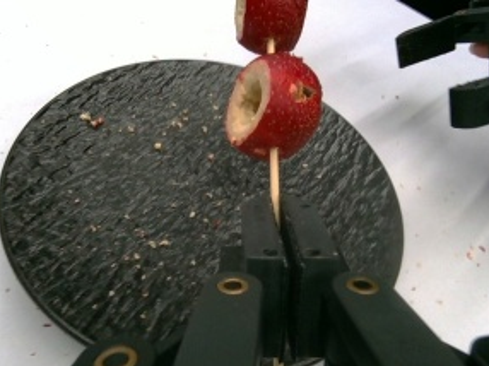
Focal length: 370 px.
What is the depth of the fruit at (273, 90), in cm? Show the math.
Real size ≈ 2.2 cm
Edges: (273, 55), (273, 147)
Apparent size = 147 - 55 = 92 px
Distance from the camera = focal length * real size / apparent size = 370 * 2.2 / 92 = 8.8 cm
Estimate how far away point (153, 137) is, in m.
0.22
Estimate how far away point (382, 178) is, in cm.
22.4
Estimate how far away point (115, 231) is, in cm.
17.9
